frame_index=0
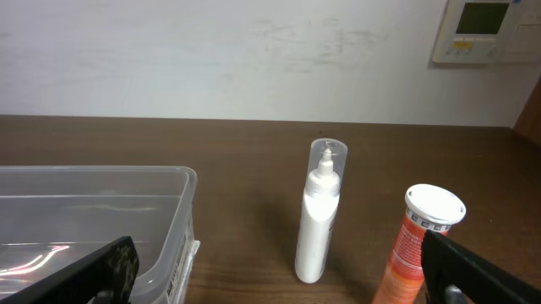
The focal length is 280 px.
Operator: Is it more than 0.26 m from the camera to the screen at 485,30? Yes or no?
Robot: Yes
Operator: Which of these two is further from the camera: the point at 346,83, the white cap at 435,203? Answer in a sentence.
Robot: It's the point at 346,83.
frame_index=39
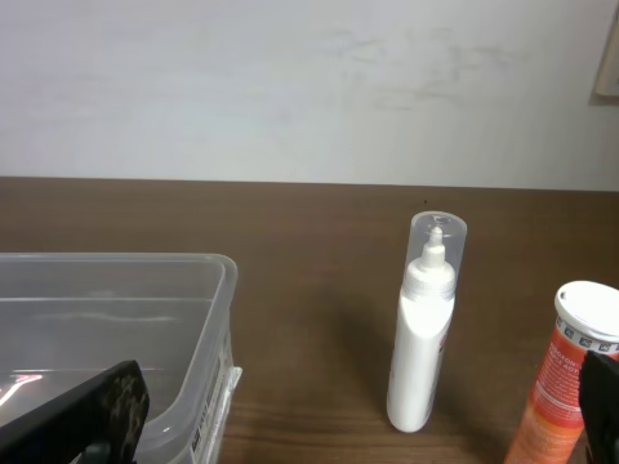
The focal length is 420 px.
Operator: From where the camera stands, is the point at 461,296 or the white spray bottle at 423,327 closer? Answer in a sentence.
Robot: The white spray bottle at 423,327 is nearer.
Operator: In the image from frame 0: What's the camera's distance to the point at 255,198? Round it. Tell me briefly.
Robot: Close to 0.39 m.
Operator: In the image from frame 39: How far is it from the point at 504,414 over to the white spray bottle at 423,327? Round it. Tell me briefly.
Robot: Estimated: 0.12 m.
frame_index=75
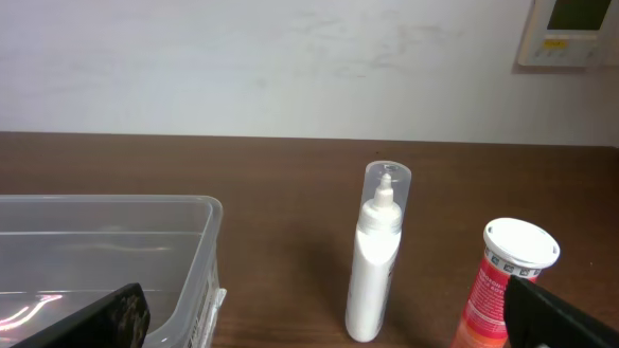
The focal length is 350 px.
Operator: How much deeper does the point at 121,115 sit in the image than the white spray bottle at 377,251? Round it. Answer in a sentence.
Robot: The point at 121,115 sits 0.39 m further back.
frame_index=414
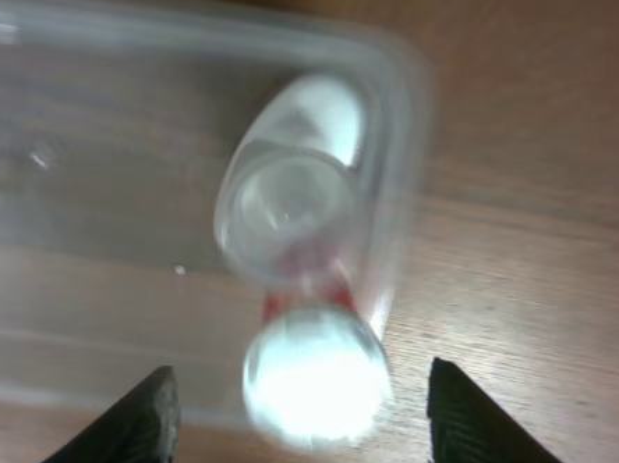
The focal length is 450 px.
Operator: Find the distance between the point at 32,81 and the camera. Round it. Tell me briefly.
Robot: Close to 0.21 m.
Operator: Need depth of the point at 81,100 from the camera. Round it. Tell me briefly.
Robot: Roughly 0.22 m.
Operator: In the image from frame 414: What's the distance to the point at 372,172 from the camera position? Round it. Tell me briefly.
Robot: Roughly 0.23 m from the viewpoint.
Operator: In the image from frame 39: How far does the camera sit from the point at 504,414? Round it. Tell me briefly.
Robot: Somewhere near 0.28 m.
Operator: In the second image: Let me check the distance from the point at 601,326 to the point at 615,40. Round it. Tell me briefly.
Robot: roughly 0.51 m
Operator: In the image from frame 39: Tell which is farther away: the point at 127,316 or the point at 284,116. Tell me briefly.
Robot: Looks like the point at 284,116.
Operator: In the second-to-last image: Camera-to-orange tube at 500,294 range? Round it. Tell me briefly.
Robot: 0.09 m from the camera.
